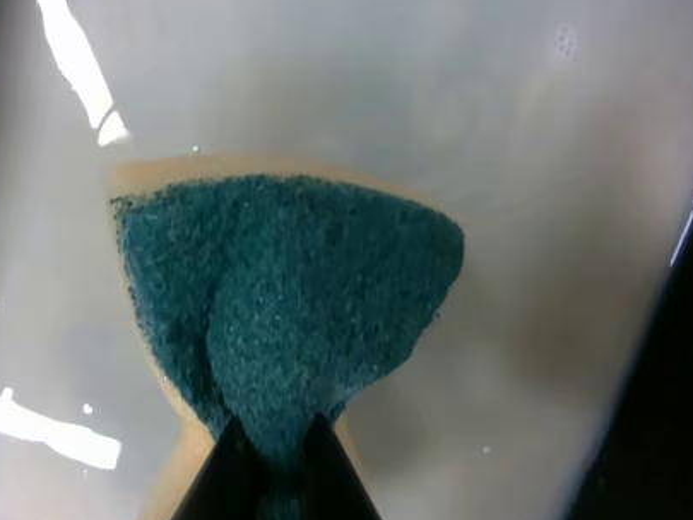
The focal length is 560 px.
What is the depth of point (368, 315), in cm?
10.4
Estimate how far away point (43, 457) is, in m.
0.141
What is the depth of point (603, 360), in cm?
13.5
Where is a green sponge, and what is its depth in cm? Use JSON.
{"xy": [293, 271], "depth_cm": 9.9}
